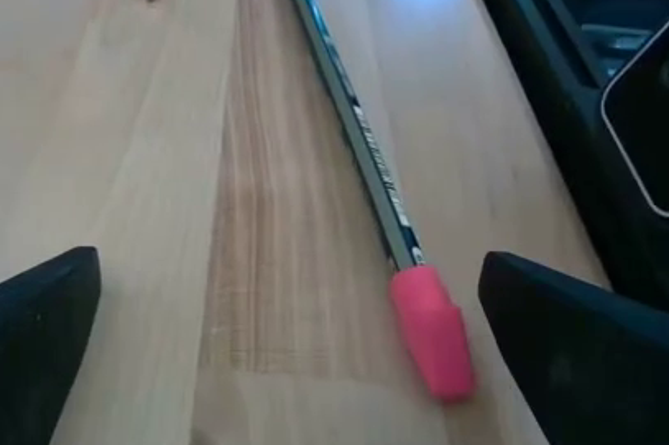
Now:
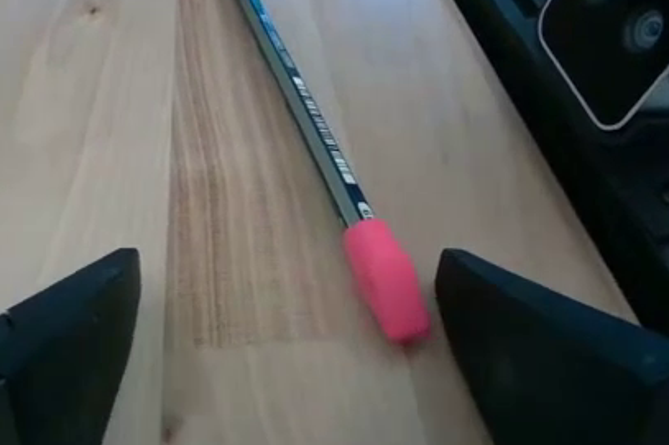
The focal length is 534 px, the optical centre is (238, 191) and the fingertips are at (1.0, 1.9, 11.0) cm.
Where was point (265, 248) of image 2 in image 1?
[309, 276]
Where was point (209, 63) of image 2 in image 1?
[265, 73]
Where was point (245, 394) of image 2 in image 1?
[278, 425]
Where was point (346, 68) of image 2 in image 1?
[403, 104]
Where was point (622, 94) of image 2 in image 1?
out of view
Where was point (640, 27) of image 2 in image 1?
out of view
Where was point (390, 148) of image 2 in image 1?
[442, 196]
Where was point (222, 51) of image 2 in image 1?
[279, 64]
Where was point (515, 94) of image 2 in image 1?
[563, 157]
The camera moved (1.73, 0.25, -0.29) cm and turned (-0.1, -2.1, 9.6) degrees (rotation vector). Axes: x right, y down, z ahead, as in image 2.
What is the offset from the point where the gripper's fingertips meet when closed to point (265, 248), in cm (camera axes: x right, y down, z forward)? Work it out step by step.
Match in image 1: (309, 276)
Lens distortion: small
Corrected for the turn = (309, 276) rotated by (0.1, 2.1, -9.6) degrees = (342, 261)
Disparity in x = 342 − 265 = 77 px
Pixels from centre = 342 − 238 = 104 px
Depth = (focal length × move right − pixels from centre × move ahead) / disparity = (534 × 1.73 − 104 × (-0.29)) / 77 = (923.82 − (-30.16)) / 77 = 953.98 / 77 = 12.4 cm
Right of the camera = (x − centre x) × depth / focal length = (265 − 238) × 12.4 / 534 = 0.6 cm
Down from the camera = (y − centre y) × depth / focal length = (248 − 191) × 12.4 / 534 = 1.3 cm
Offset = (right, down, depth) − fingertips = (0.6, 1.3, 12.4) − (1.0, 1.9, 11.0) = (-0.4, -0.6, 1.4) cm
Between the fingers? no
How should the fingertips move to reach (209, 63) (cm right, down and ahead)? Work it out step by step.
Match in image 1: (265, 73)
Lens distortion: small
Corrected for the turn = (265, 73) rotated by (0.1, 2.1, -9.6) degrees = (264, 67)
Disparity in x = 264 − 209 = 55 px
Pixels from centre = 264 − 238 = 26 px
Depth = (focal length × move right − pixels from centre × move ahead) / disparity = (534 × 1.73 − 26 × (-0.29)) / 55 = (923.82 − (-7.54)) / 55 = 931.36 / 55 = 16.9 cm
Right of the camera = (x − centre x) × depth / focal length = (209 − 238) × 16.9 / 534 = -0.9 cm
Down from the camera = (y − centre y) × depth / focal length = (63 − 191) × 16.9 / 534 = -4.1 cm
Offset = (right, down, depth) − fingertips = (-0.9, -4.1, 16.9) − (1.0, 1.9, 11.0) = (-1.9, -6.0, 5.9) cm
Between the fingers? no
